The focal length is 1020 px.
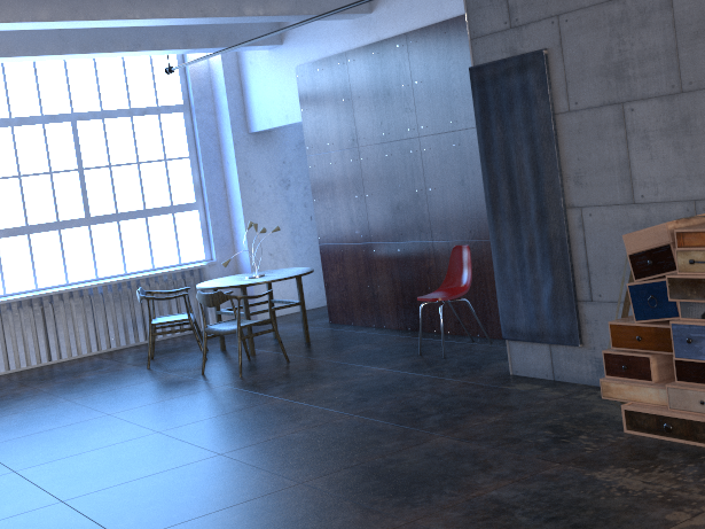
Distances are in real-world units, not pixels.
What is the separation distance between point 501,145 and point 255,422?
2.87m

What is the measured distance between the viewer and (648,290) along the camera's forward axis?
19.9ft

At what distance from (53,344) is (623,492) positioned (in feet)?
28.6

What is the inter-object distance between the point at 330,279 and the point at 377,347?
213cm

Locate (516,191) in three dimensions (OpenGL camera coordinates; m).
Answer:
(1.27, 0.57, -7.82)

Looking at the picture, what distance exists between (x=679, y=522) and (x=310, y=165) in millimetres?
8247

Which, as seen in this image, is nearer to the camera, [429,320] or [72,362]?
[429,320]

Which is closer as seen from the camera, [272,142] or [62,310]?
[62,310]

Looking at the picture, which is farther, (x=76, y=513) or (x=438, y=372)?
(x=438, y=372)

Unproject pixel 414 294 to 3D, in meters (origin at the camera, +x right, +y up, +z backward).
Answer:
(0.67, -0.32, -10.97)

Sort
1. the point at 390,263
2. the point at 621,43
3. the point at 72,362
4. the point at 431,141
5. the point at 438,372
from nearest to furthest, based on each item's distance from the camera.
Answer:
the point at 621,43 < the point at 438,372 < the point at 431,141 < the point at 390,263 < the point at 72,362

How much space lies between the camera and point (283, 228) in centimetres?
1387

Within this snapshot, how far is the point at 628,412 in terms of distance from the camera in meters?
6.18

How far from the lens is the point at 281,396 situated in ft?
28.5

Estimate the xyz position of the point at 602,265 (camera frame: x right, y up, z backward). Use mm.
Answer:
(1796, -8, -7250)

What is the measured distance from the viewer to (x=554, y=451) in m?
6.06

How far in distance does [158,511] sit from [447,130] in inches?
209

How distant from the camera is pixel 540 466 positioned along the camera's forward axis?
5.81m

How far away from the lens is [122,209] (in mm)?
13159

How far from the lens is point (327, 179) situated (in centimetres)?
1206

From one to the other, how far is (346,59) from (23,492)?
246 inches

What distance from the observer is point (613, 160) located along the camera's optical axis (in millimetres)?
6997

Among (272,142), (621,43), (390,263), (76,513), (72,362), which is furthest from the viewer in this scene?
(272,142)
